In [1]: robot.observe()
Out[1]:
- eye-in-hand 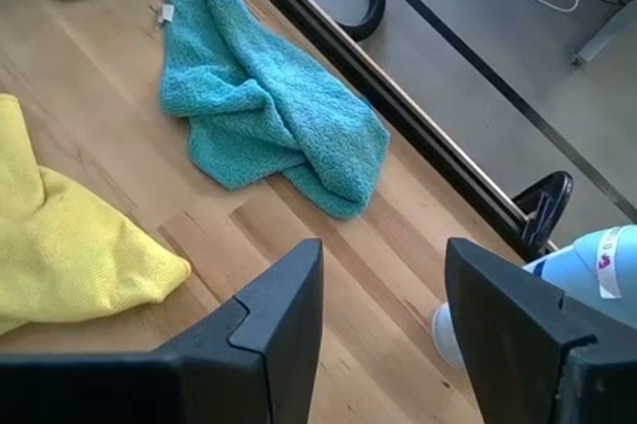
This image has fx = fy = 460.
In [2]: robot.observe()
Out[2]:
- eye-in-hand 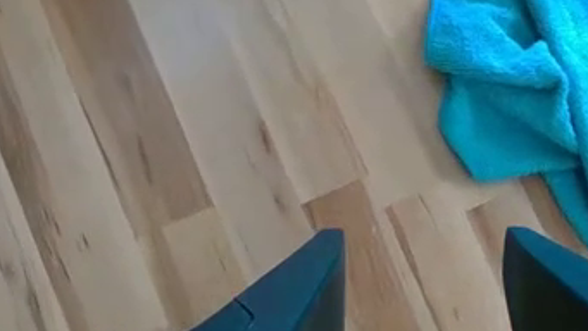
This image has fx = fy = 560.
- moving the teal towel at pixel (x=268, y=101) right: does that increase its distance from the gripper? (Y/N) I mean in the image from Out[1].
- N
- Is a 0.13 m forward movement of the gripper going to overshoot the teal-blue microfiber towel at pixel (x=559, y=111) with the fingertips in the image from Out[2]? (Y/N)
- N
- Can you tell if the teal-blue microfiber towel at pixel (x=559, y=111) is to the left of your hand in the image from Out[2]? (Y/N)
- N
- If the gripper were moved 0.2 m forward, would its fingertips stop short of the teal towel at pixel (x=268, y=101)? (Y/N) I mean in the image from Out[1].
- Y
